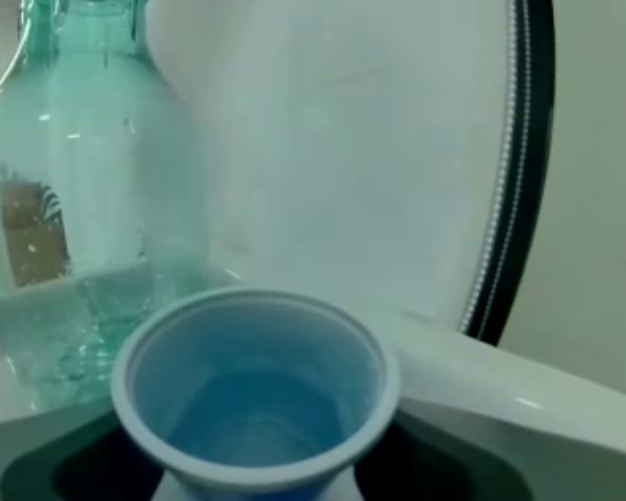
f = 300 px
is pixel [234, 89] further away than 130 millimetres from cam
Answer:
yes
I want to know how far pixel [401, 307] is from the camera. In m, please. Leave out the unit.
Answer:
0.148
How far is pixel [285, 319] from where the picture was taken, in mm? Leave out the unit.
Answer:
94
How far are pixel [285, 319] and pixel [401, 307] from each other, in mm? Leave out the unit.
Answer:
76
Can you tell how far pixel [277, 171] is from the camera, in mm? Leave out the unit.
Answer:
186
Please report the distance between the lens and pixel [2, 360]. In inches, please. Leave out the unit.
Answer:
4.8
